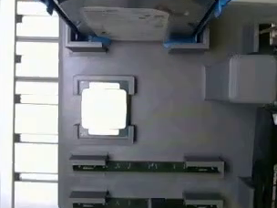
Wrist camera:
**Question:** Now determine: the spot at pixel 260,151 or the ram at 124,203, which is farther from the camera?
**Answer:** The ram at 124,203.

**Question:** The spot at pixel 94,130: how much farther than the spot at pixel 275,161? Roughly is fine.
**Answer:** 62 mm.

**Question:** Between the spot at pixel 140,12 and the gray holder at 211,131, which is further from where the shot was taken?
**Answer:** The gray holder at 211,131.

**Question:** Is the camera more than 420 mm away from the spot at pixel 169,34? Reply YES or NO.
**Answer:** NO.

